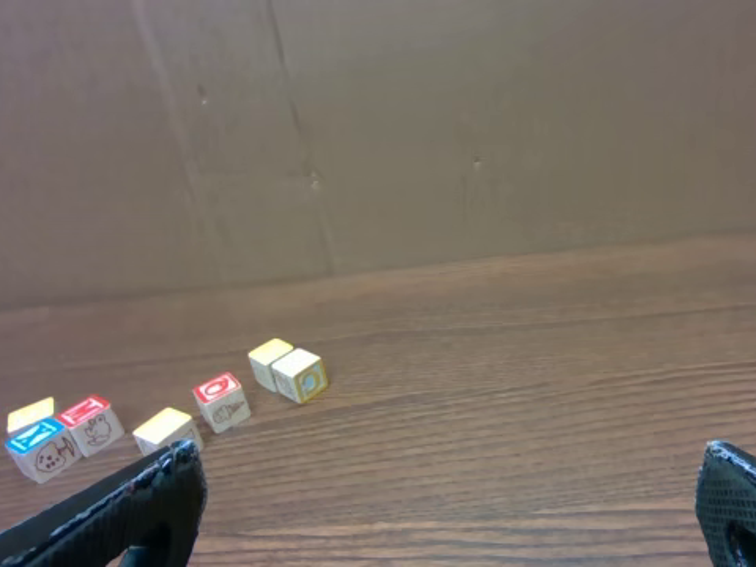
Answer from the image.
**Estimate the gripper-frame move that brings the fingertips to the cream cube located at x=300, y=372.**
Left by 12.0 centimeters, then down by 16.5 centimeters, then forward by 27.0 centimeters.

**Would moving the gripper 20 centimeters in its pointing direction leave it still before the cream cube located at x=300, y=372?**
Yes.

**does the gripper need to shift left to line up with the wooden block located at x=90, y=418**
Yes.

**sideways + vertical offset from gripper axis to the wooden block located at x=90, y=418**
Left by 27.5 centimeters, then down by 18.5 centimeters.

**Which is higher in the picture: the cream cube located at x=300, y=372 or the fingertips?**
The cream cube located at x=300, y=372.

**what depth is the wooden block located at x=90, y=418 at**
38.8 centimeters.

